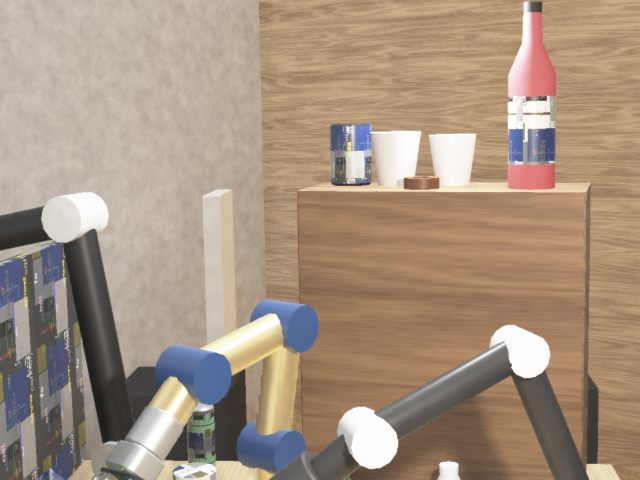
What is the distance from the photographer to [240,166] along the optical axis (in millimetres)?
4996

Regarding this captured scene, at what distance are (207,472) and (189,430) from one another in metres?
0.39

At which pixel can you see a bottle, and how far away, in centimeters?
(532, 109), 166.0 centimeters

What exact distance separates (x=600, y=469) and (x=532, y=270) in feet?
1.85

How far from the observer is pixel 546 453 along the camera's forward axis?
4.404 feet

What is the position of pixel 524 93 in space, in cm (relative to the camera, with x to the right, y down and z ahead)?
(32.8, -23.5, 166.1)

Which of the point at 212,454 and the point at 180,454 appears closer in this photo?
the point at 212,454

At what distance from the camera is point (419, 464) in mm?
1739

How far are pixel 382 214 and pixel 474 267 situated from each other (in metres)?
0.17

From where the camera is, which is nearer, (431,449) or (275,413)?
(275,413)

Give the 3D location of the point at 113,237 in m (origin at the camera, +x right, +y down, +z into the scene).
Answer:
(-0.861, -0.010, 4.316)

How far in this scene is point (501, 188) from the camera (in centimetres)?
171.4

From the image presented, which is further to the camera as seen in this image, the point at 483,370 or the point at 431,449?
the point at 431,449

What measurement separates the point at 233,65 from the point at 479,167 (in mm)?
1286

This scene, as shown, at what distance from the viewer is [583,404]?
1.66m

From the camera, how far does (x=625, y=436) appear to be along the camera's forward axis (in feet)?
13.99

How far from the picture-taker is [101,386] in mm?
1633

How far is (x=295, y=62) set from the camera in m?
4.96
